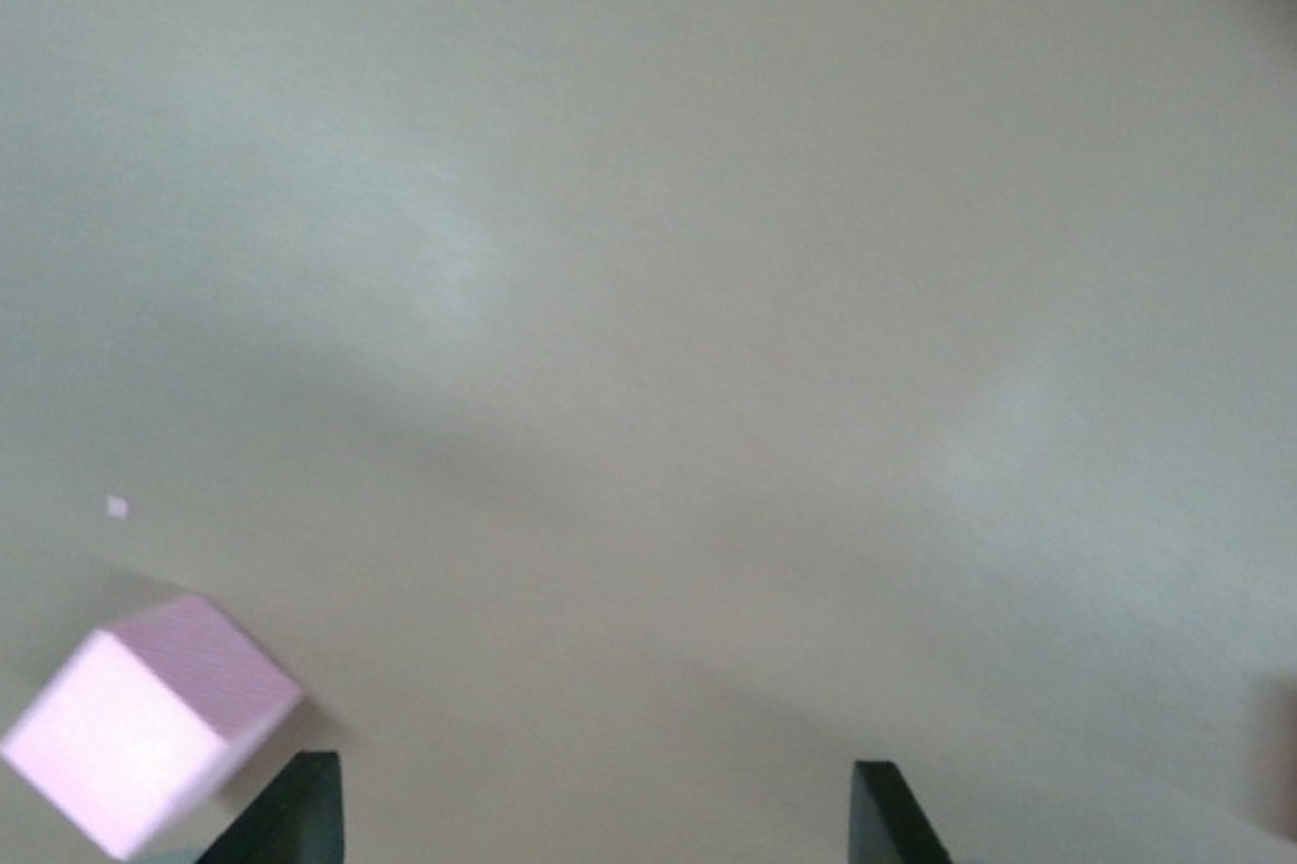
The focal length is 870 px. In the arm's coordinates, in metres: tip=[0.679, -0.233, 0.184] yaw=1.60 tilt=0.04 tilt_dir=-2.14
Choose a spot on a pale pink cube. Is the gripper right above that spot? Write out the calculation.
Pale pink cube: pixel (166, 699)
Spot straight below the gripper: (644, 598)
Gap right in the image ≈ -0.169 m
Gap up in the image ≈ -0.024 m
Image right, in the arm's axes = (cos(yaw), sin(yaw)) = (cos(1.60), sin(1.60)) = (-0.029, 1.000)
Image up, in the arm's axes = (-sin(yaw), cos(yaw)) = (-1.000, -0.029)
Move = gap right × image right + gap up × image up = -0.169 × (-0.029, 1.000) + (-0.024) × (-1.000, -0.029) = (0.029, -0.168) m
Target = tip + move = (0.679, -0.233) + (0.029, -0.168) = (0.708, -0.401) m
Distance to move = √(0.029² + (-0.168)²) = 0.170 m
Lined up (within 0.02 m)? 0.170 ≥ 0.02, so no
